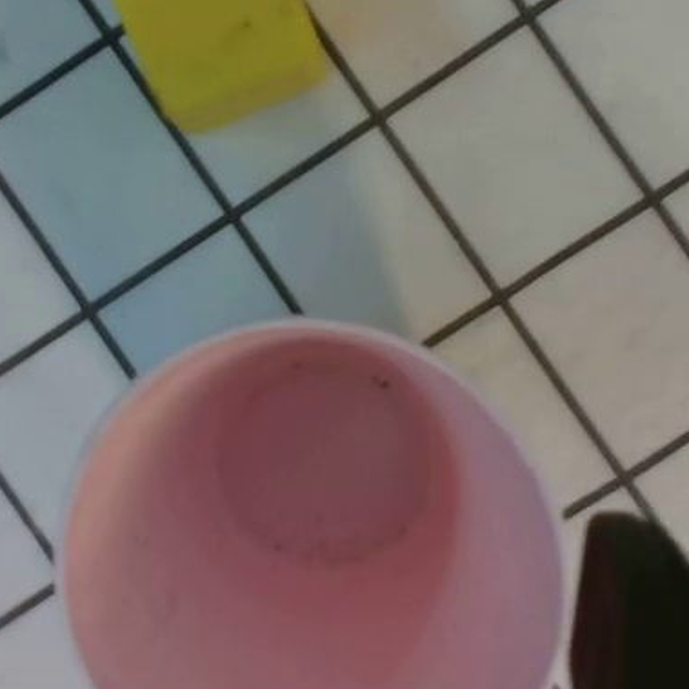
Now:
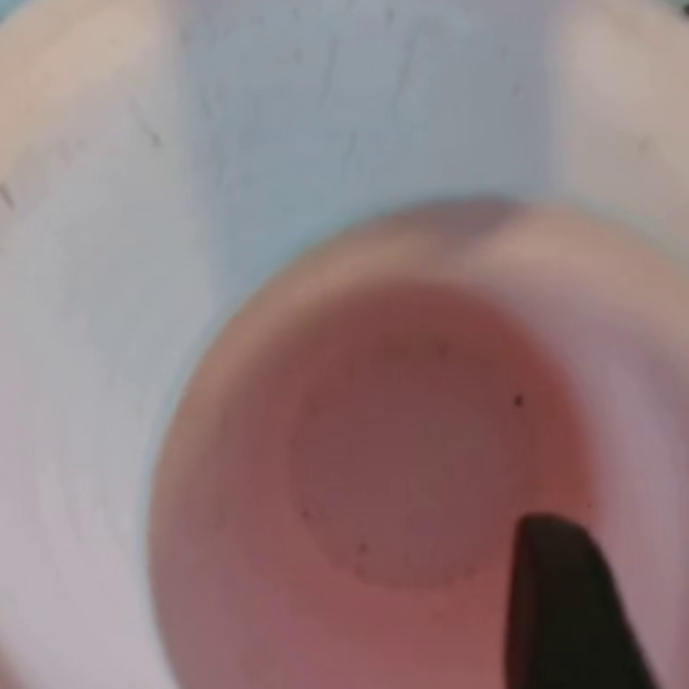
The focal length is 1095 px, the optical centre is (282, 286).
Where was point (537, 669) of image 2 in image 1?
on the gripper
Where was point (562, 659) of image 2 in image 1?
on the gripper
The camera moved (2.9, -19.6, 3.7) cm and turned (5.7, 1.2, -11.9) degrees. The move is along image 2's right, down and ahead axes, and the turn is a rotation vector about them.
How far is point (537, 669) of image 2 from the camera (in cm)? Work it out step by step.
Same point in image 1: it moves with the camera, so can't triangulate
Depth ≈ 7.8 cm
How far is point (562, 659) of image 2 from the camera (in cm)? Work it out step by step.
Same point in image 1: it moves with the camera, so can't triangulate
Depth ≈ 8.0 cm
